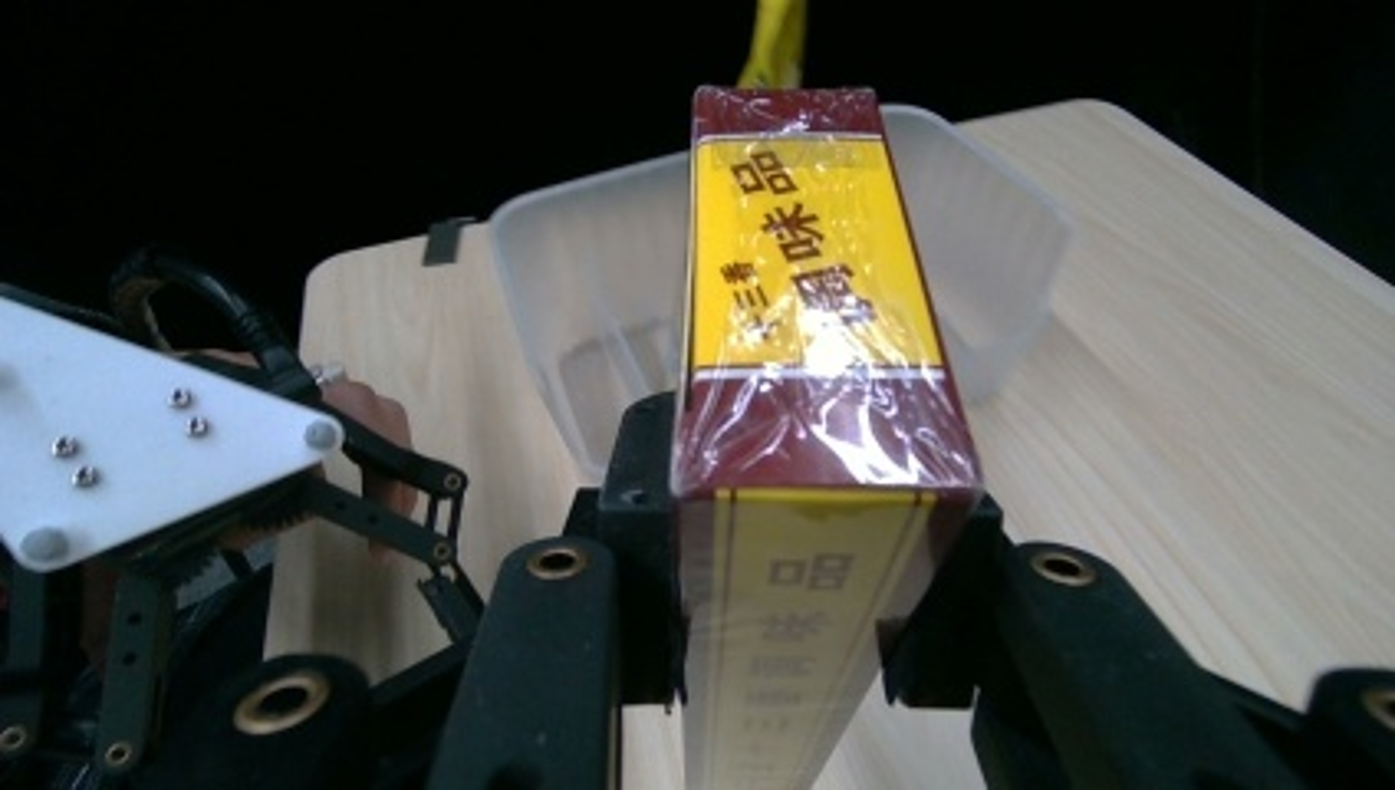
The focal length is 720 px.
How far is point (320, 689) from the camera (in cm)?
5.6
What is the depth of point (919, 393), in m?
0.06
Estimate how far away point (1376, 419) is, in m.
0.34
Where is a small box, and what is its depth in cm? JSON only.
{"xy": [827, 459], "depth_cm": 5.7}
